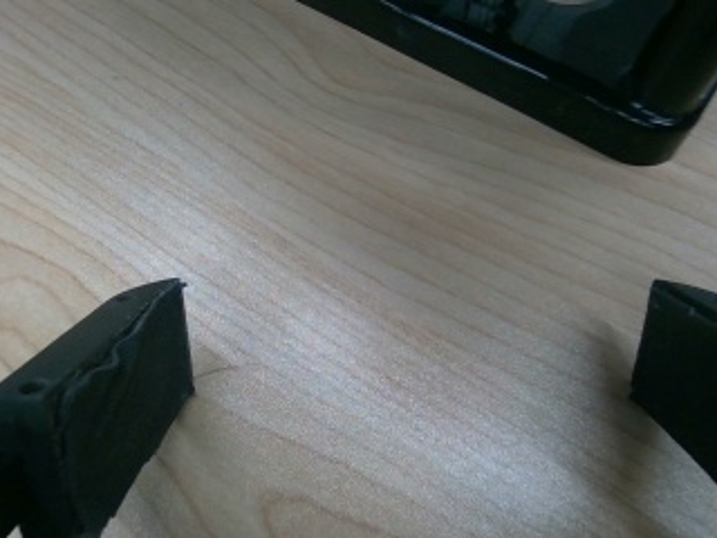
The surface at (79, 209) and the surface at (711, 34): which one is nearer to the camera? The surface at (711, 34).
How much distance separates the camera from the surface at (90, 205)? 120 millimetres.
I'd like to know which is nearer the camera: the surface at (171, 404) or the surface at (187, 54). The surface at (171, 404).
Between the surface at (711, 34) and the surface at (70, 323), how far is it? 146 millimetres.
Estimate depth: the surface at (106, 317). 69 millimetres.
